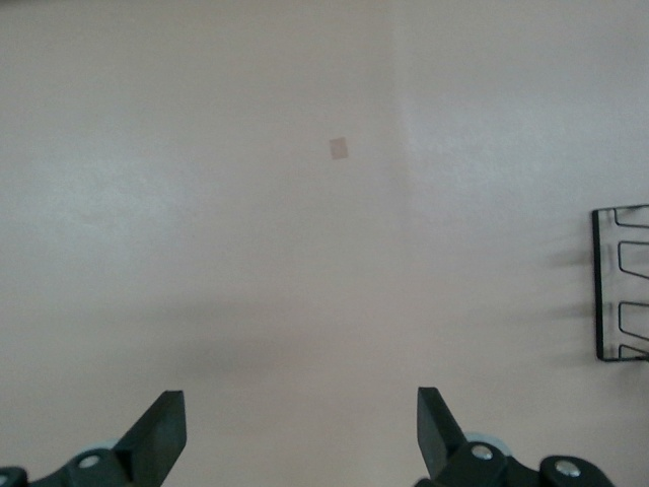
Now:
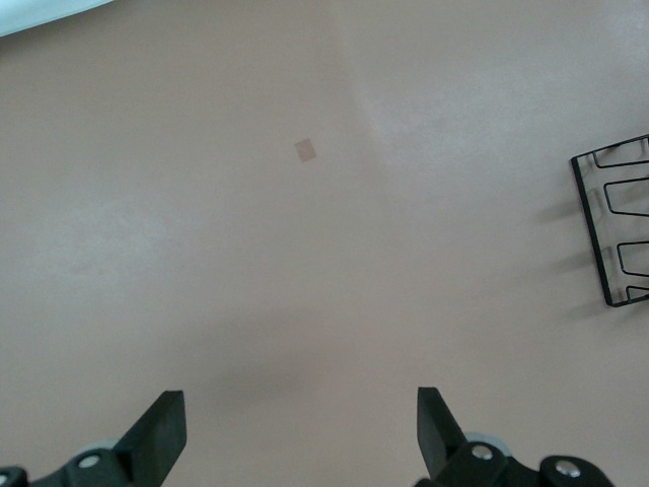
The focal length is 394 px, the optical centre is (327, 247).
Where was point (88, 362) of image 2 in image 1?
[79, 313]
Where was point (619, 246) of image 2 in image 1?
[620, 303]
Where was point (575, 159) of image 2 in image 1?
[596, 212]
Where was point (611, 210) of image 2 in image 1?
[621, 268]
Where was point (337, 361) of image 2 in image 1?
[326, 361]
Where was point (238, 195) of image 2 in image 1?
[264, 178]
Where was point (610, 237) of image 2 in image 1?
[614, 294]
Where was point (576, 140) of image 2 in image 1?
[601, 194]
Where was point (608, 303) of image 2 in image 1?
[599, 357]
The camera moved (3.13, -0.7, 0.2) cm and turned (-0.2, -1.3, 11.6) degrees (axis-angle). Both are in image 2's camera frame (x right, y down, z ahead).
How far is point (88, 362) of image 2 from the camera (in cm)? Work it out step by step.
In image 1: (79, 313)
Lens distortion: small
Corrected for the turn = (79, 313) rotated by (0.2, 1.3, -11.6) degrees = (109, 358)
Shift in x = 109 − 88 = 21 px
Pixels from centre = 109 − 327 = -218 px
Depth = (focal length × move right − pixels from centre × move ahead) / shift = (394 × 3.13 − (-218) × 0.2) / 21 = (1233.22 − (-43.6)) / 21 = 1276.82 / 21 = 60.8 cm
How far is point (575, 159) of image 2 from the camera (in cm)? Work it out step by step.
In image 1: (596, 212)
Lens distortion: small
Corrected for the turn = (596, 212) rotated by (0.2, 1.3, -11.6) degrees = (596, 155)
Shift in x = 596 − 575 = 21 px
Pixels from centre = 596 − 327 = 269 px
Depth = (focal length × move right − pixels from centre × move ahead) / shift = (394 × 3.13 − 269 × 0.2) / 21 = (1233.22 − 53.8) / 21 = 1179.42 / 21 = 56.2 cm
